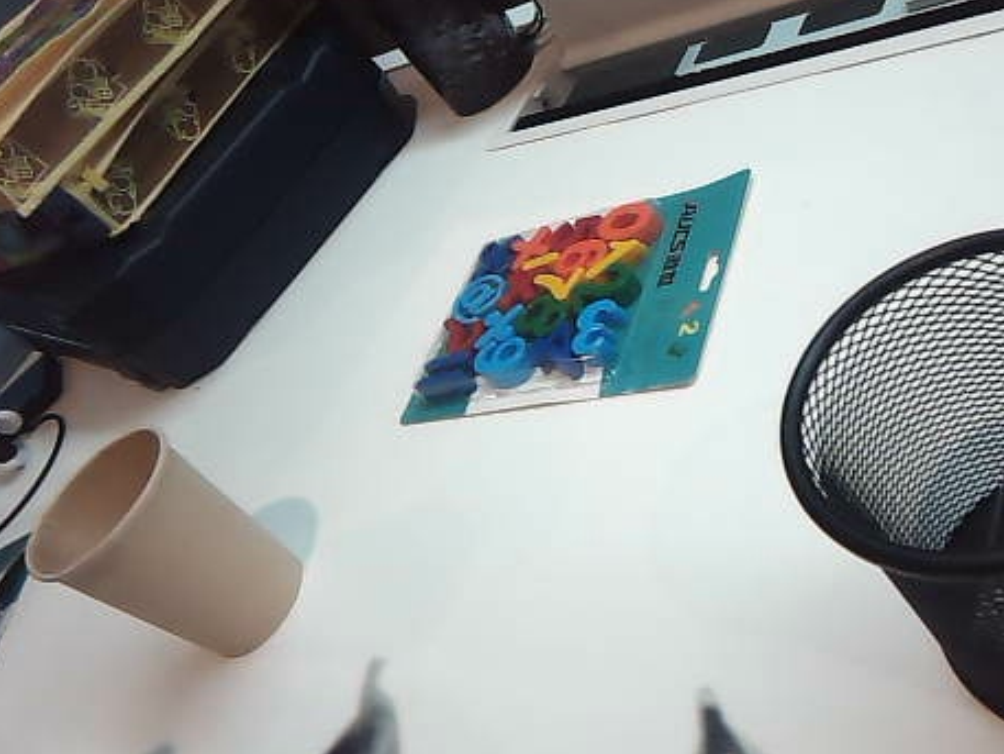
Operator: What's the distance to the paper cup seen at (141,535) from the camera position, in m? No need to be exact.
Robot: It's about 0.40 meters away.
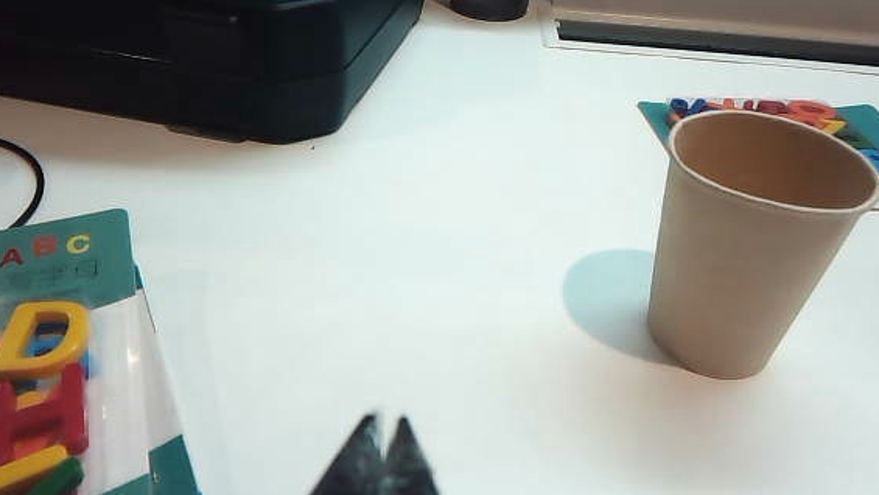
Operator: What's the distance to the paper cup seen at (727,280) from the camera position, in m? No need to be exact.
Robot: It's about 0.27 meters away.
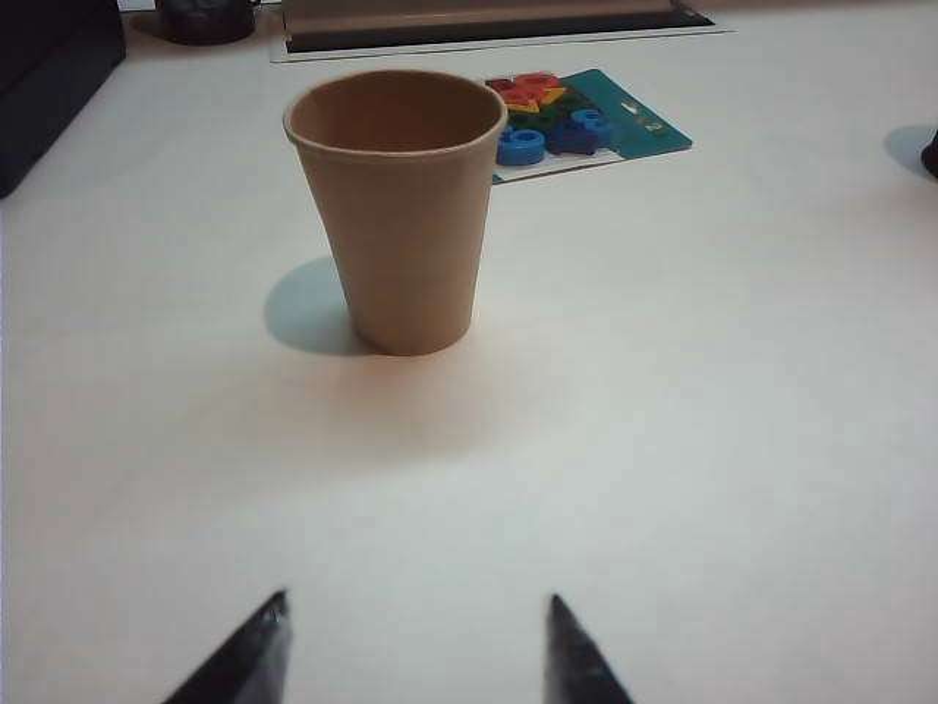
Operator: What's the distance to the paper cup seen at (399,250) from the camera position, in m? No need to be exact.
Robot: It's about 0.23 meters away.
